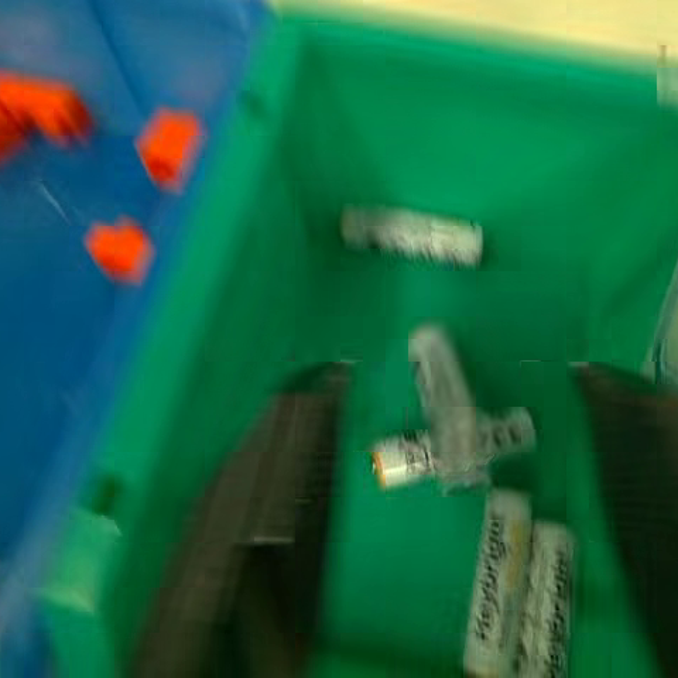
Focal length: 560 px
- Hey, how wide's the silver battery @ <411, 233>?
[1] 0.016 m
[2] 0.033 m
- 1
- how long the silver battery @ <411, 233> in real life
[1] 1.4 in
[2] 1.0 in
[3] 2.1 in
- 3
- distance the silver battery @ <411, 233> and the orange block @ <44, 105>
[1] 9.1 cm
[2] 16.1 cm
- 2
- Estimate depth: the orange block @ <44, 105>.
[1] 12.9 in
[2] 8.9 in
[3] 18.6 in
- 2
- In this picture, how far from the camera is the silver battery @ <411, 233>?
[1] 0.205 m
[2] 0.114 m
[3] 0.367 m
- 1
